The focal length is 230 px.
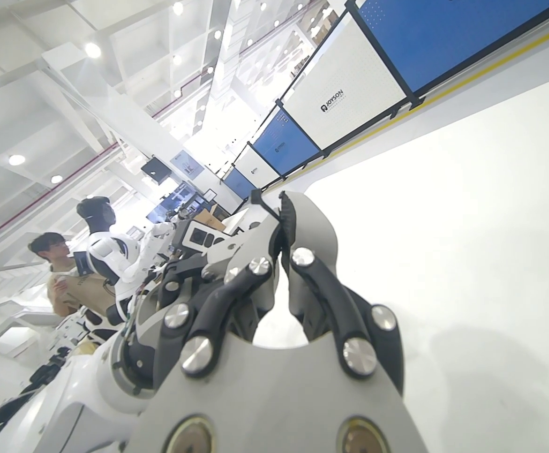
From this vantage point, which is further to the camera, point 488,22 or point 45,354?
point 45,354

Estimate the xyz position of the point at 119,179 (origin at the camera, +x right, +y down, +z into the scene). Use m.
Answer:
(-4.061, -1.278, 5.741)

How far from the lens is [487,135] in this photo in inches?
10.25

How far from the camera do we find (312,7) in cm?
515.1

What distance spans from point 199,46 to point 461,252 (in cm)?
660.1

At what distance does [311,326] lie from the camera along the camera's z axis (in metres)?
0.09

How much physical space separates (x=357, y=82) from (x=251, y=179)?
109.91 inches

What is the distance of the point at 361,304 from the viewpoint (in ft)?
0.25

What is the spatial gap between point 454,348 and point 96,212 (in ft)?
6.37

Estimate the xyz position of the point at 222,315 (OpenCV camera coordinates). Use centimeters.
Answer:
(-1.6, 2.8, 7.2)

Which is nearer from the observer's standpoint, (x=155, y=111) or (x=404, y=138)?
(x=404, y=138)

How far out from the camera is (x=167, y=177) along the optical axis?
425.5 centimetres

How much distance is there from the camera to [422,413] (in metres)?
0.15

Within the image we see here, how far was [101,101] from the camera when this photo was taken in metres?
3.69

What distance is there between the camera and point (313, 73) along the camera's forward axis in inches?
88.94

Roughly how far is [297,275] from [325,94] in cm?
284.4

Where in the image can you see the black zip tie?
(263, 204)

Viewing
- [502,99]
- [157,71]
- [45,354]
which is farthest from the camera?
[157,71]
